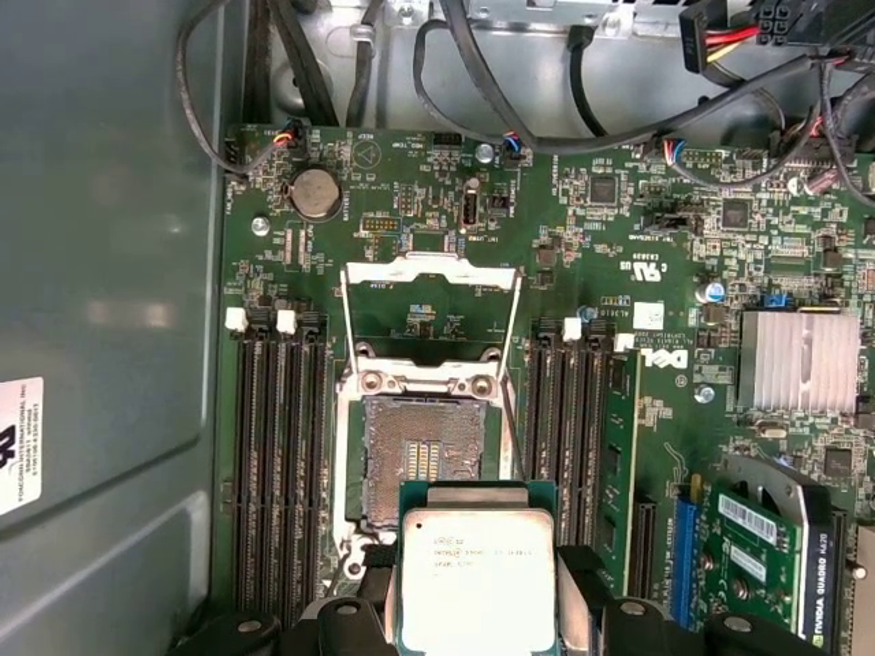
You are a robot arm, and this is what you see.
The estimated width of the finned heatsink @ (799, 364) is 46 millimeters.
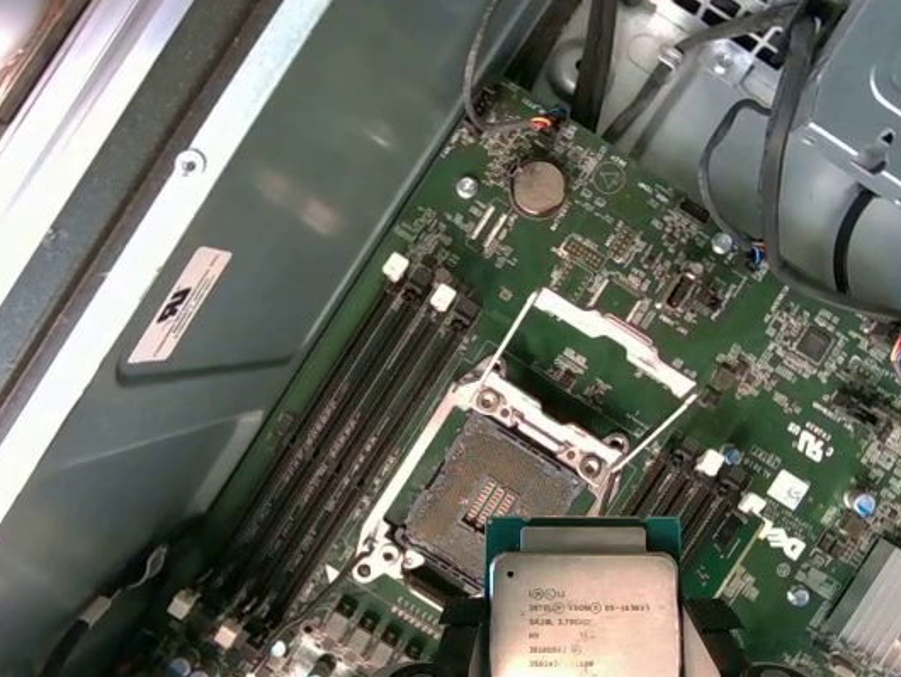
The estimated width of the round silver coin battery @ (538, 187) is 21 millimeters.
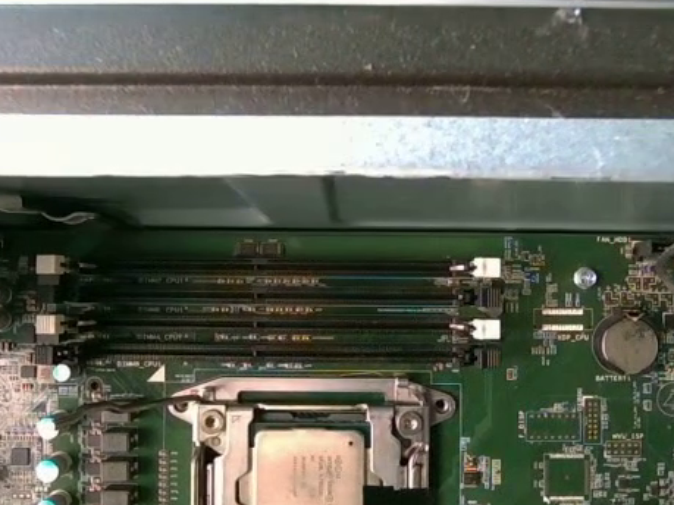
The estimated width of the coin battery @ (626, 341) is 23 millimeters.
